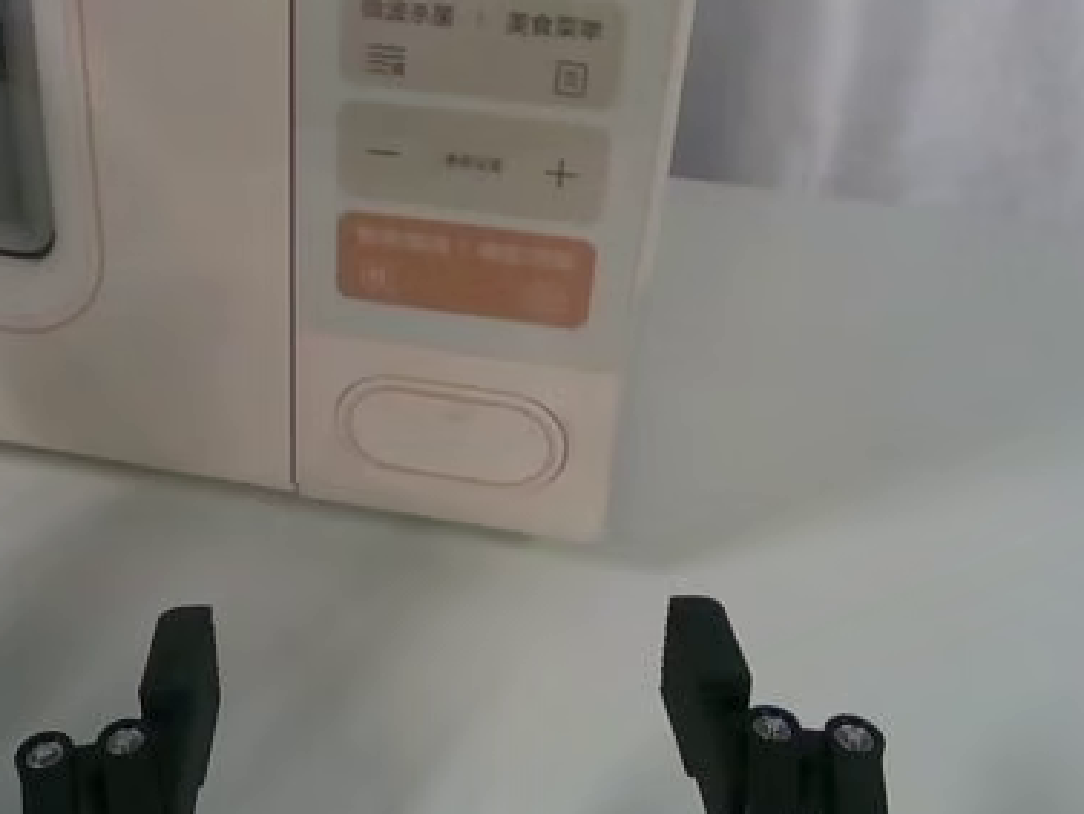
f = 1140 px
Prompt: How far away does the button @ (409, 427) sit from the point where this was shot? Answer in a sentence.
Response: Seen from the camera, the button @ (409, 427) lies at a depth of 11.1 inches.

Prompt: length the button @ (409, 427) please
Answer in a sentence.
Response: Measured along its longest side, the button @ (409, 427) is about 2.2 inches.

